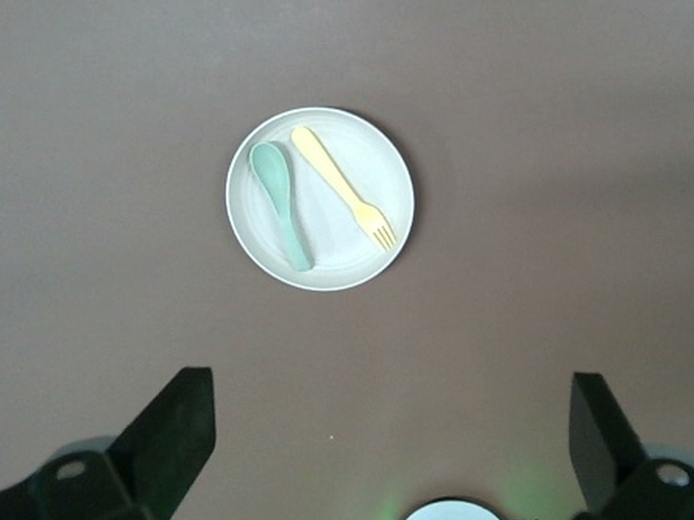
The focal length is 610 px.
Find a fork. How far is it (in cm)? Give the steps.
Location: (367, 214)
Edge pixels: (296, 126), (392, 247)
Span in pixels = sqrt((392 - 296)^2 + (247 - 126)^2) = 154 px
Real span: about 16.3 cm
Distance from the camera = focal length * real span / span in pixels = 610 * 16.3 / 154 = 64.6 cm
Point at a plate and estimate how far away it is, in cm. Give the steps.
Location: (350, 258)
Edge pixels: (226, 199), (414, 199)
Span in pixels = 414 - 226 = 188 px
Real span: about 20.0 cm
Distance from the camera = focal length * real span / span in pixels = 610 * 20.0 / 188 = 64.9 cm
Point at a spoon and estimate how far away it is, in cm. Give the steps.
Location: (269, 164)
Edge pixels: (260, 144), (311, 267)
Span in pixels = sqrt((311 - 260)^2 + (267 - 144)^2) = 133 px
Real span: about 14.3 cm
Distance from the camera = focal length * real span / span in pixels = 610 * 14.3 / 133 = 65.6 cm
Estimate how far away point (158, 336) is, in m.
0.686
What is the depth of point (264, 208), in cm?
65.3
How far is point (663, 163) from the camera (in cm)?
63.1
